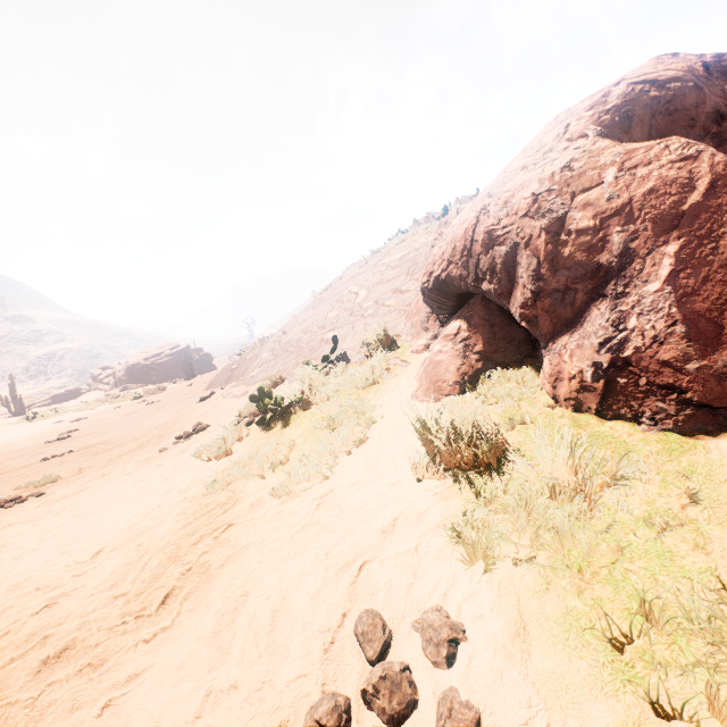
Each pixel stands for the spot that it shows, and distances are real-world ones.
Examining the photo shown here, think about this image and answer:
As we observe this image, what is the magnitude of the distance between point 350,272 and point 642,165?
32.1 ft

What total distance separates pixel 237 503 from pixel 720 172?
161 inches

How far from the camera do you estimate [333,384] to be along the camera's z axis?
509 cm

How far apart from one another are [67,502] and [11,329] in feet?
321

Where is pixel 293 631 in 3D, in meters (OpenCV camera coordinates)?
(-0.33, 1.28, 1.74)

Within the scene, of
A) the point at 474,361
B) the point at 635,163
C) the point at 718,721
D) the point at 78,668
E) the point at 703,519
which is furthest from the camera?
the point at 474,361

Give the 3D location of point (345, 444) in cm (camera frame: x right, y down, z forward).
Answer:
(-16, 76, 341)

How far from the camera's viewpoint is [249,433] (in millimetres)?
4980

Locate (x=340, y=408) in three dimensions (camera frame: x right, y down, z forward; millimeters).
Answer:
(-270, 519, 4207)

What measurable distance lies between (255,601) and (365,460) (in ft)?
4.38

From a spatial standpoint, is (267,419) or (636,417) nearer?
(636,417)

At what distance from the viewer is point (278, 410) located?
4875 mm

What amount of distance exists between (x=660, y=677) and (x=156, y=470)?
5.60m

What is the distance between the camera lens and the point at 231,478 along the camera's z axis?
12.3ft

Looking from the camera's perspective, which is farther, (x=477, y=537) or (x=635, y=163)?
(x=635, y=163)

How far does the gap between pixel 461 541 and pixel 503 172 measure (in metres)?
3.28

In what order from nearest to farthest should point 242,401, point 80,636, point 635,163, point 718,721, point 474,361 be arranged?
point 718,721
point 80,636
point 635,163
point 474,361
point 242,401

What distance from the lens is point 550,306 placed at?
102 inches

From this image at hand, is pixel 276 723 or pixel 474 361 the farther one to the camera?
pixel 474 361

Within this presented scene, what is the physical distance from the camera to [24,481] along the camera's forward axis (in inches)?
259

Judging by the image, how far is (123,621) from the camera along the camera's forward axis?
2.15 metres

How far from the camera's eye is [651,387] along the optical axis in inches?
80.4

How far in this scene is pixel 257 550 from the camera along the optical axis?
2432 mm
